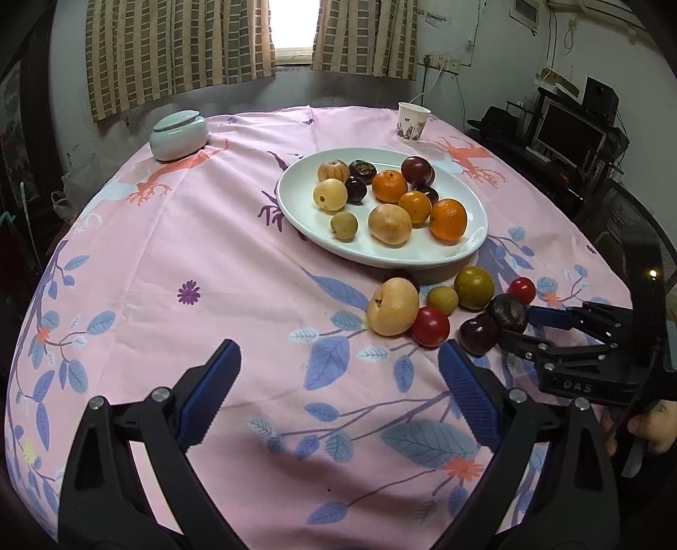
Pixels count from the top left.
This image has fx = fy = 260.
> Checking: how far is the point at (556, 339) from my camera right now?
19.4 cm.
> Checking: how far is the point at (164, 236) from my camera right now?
26.4 cm.
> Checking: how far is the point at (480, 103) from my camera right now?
109.9 cm.
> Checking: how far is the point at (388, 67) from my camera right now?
85.1 cm.
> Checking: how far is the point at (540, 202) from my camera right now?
36.6 cm.
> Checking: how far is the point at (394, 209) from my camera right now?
25.4 cm.
